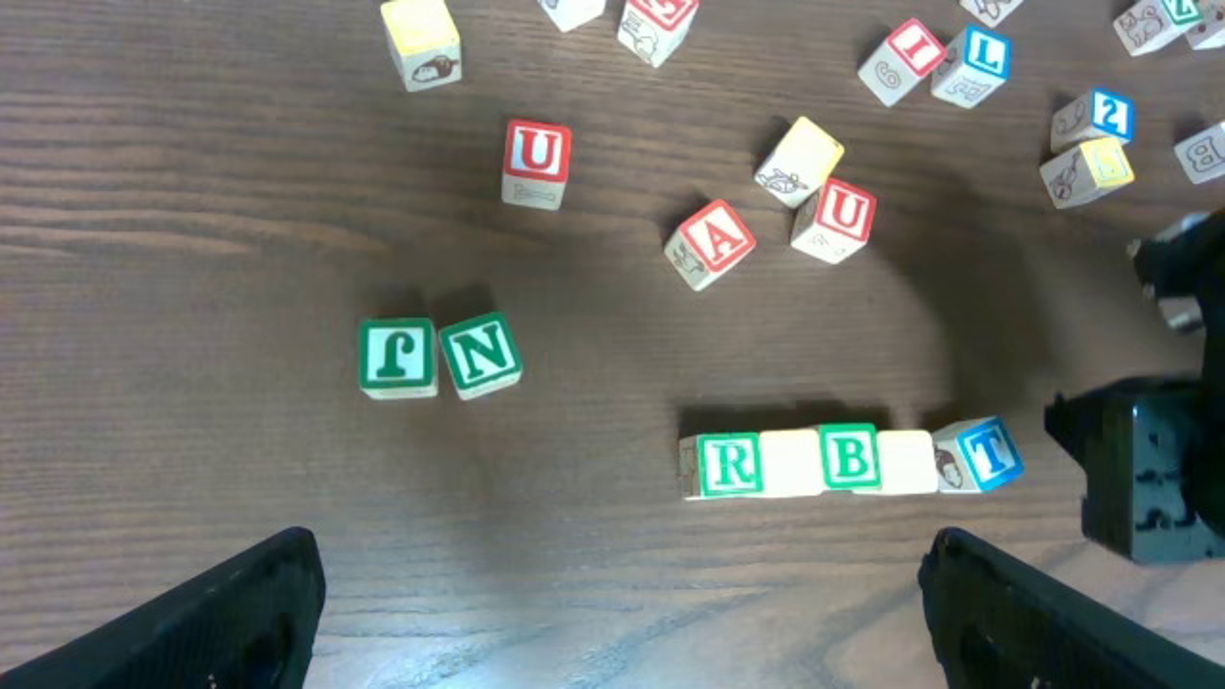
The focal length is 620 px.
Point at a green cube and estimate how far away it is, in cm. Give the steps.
Location: (479, 341)
Opposite edges: (470, 319), (495, 392)
Span in pixels = √((495 - 470)² + (392 - 319)²) = 77 px
True span ≈ 3.4 cm
Depth = focal length · true span / span in pixels = 620 · 3.4 / 77 = 27.4 cm
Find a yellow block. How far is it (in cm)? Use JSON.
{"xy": [414, 37], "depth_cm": 29.4}
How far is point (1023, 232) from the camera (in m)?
0.378
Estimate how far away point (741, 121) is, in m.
0.355
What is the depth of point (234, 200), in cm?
29.2
